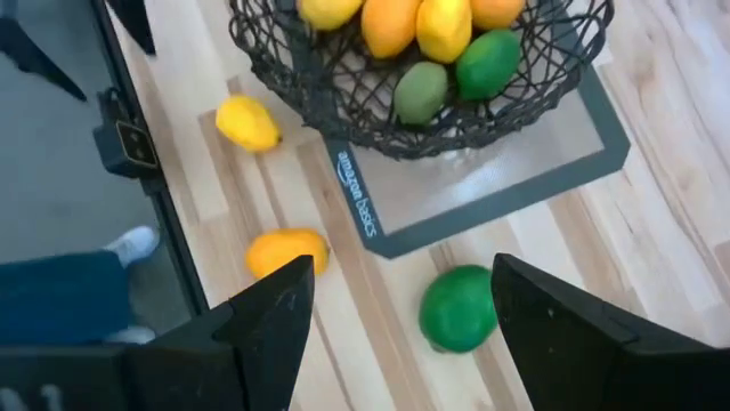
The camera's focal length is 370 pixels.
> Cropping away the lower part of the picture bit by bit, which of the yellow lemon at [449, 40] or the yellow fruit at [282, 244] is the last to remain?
The yellow lemon.
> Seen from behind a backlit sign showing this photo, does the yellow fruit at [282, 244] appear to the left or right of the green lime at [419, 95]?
Right.
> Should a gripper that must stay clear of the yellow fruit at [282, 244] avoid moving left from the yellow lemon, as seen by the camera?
Yes.
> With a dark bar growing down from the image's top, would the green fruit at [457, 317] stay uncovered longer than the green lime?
Yes.
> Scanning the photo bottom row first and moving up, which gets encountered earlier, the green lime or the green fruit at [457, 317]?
The green fruit.
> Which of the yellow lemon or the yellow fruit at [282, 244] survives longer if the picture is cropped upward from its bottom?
The yellow lemon.
